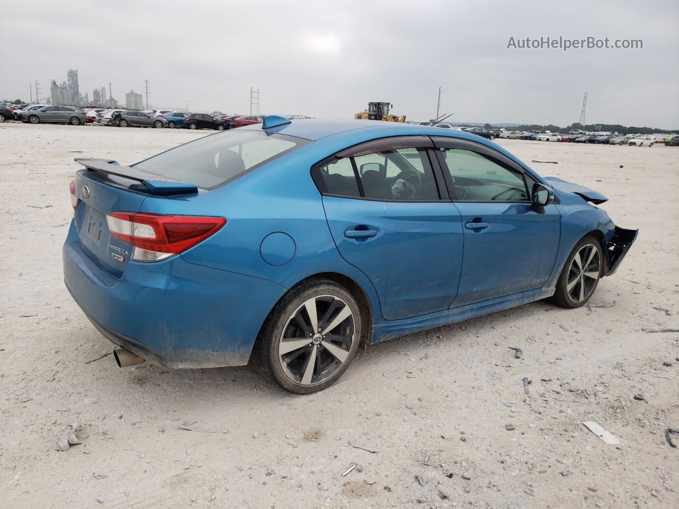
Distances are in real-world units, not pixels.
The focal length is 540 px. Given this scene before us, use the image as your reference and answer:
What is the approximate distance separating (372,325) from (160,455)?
1457 mm

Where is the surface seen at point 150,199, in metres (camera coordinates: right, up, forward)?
(-0.93, 0.27, 2.66)

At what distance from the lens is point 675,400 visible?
3.47 metres

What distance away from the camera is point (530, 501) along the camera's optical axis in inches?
98.0

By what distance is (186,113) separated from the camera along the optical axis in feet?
144

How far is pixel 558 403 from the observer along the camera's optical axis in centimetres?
335

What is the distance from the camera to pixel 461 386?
3.51 m

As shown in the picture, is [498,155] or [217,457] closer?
[217,457]

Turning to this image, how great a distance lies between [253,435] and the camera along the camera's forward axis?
9.50 feet

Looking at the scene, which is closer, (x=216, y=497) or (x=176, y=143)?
(x=216, y=497)

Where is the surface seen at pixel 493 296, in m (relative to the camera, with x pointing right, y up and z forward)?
(1.17, -0.32, 4.14)

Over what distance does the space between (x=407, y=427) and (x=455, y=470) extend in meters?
0.41

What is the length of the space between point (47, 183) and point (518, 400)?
9.60m

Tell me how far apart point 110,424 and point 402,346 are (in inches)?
81.5

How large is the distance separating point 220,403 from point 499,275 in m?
2.22

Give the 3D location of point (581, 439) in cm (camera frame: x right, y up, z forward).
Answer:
(134, -102, 299)

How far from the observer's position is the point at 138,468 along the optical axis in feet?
8.46

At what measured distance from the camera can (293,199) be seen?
9.86ft

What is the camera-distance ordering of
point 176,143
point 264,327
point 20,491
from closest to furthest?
1. point 20,491
2. point 264,327
3. point 176,143

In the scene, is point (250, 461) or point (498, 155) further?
point (498, 155)

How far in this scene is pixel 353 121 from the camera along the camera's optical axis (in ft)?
12.9

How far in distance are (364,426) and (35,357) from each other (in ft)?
7.24

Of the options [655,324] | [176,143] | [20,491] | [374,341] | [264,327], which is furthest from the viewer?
[176,143]
